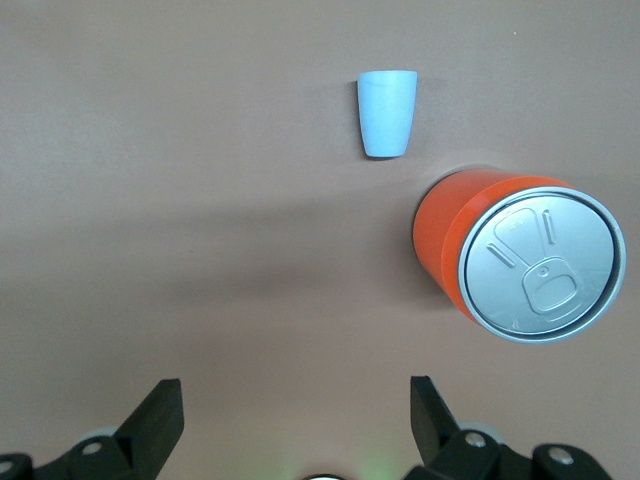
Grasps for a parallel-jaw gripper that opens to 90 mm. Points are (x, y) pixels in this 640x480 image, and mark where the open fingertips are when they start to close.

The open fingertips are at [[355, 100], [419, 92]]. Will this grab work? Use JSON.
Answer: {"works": true}

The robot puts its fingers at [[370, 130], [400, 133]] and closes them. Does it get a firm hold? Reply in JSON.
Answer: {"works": false, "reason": "too_narrow"}

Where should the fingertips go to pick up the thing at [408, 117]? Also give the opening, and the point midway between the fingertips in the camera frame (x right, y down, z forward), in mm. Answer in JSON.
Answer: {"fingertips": [[353, 116], [419, 116]], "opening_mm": 89, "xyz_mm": [86, -167, 517]}

